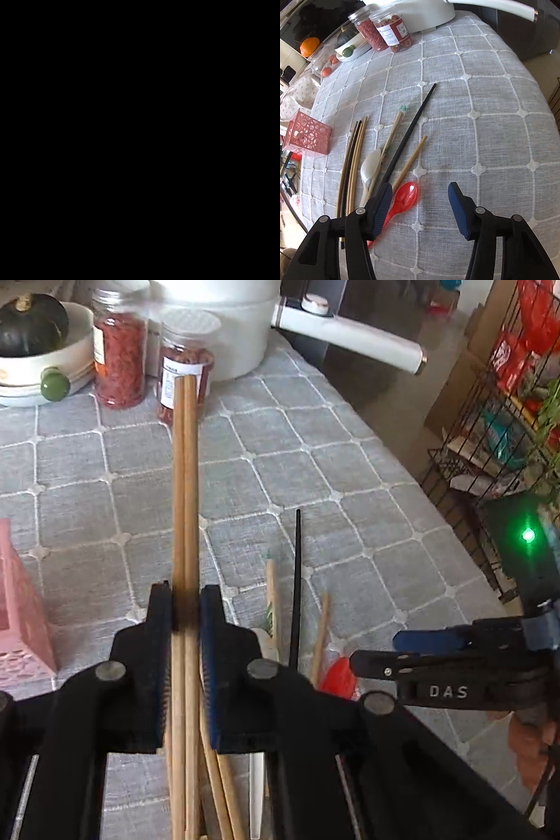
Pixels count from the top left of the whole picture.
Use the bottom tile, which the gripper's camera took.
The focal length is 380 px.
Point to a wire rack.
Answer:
[536,453]

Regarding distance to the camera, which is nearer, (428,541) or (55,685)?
(55,685)

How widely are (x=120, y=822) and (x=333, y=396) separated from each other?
0.523m

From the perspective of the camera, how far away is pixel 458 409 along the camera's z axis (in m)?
1.005

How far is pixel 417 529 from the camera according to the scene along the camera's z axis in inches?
15.70

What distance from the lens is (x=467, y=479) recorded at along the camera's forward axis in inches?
23.37

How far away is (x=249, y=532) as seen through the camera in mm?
341

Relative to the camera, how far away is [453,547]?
0.399 m

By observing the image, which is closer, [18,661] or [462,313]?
[18,661]

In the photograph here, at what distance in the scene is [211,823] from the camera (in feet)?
0.691

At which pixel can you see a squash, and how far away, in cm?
(29,340), 28.7 cm

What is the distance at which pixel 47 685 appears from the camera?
22.3 centimetres

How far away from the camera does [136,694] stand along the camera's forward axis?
0.075 m

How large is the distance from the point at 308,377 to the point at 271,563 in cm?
31.1

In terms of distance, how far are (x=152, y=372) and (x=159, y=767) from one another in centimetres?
40.5

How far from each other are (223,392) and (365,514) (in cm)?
22.7

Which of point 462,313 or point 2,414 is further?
point 462,313

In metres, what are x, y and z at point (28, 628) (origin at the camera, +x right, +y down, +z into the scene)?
(-0.141, 0.046, 0.183)

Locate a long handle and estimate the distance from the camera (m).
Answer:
[365, 338], 0.417 m

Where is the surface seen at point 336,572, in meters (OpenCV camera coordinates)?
(0.052, 0.012, 0.344)
